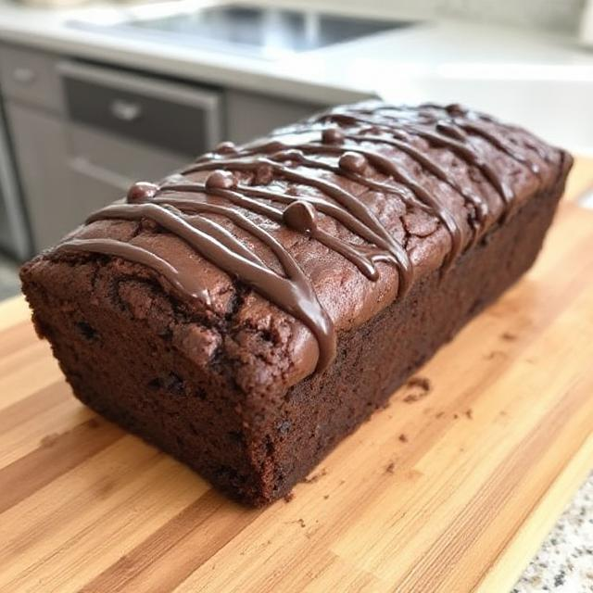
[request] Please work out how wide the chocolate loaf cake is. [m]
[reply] 0.108 m
